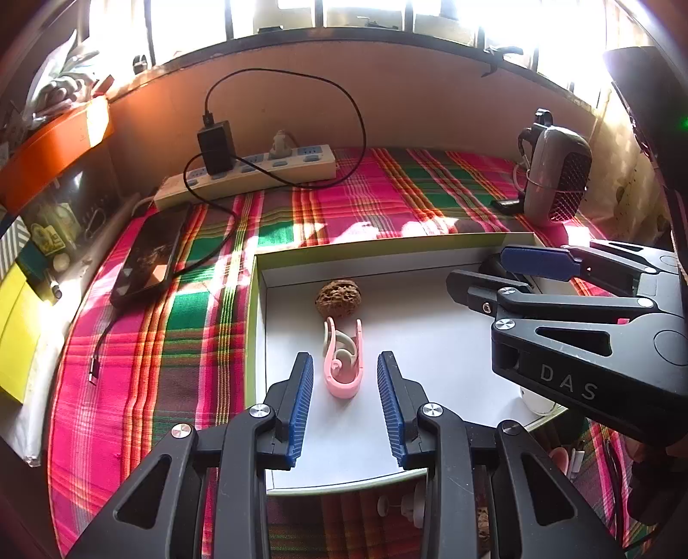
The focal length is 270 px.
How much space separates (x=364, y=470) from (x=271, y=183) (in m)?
0.315

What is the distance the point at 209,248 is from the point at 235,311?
0.092 m

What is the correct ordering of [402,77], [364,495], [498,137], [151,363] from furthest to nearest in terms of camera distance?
[498,137] > [402,77] > [151,363] > [364,495]

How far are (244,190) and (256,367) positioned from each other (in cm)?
25.0

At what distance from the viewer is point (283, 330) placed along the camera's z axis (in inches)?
6.84

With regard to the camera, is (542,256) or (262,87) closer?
(542,256)

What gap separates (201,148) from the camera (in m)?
0.265

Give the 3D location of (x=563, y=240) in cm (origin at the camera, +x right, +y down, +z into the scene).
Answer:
(28.3, -6.7, 25.1)

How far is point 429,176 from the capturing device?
1.095ft

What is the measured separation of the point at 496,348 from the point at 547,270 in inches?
3.59

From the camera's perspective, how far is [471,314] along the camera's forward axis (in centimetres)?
18.0

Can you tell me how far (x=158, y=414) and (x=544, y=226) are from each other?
1.405 ft

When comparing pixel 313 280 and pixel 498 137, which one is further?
pixel 498 137

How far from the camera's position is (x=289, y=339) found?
0.170 metres

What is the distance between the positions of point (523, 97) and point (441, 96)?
0.188 m

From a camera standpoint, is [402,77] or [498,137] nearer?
[402,77]

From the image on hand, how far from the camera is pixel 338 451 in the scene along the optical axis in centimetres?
12.5

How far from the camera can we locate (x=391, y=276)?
7.99 inches

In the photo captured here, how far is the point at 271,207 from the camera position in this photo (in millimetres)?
277

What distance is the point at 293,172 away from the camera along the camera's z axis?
30.0cm

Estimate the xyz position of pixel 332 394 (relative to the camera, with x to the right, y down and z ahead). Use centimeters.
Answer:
(-0.7, 5.8, 14.4)

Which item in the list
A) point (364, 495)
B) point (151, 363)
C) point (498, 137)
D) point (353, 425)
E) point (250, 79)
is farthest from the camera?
point (498, 137)

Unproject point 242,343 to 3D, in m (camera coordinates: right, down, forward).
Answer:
(-0.068, 0.034, 0.168)
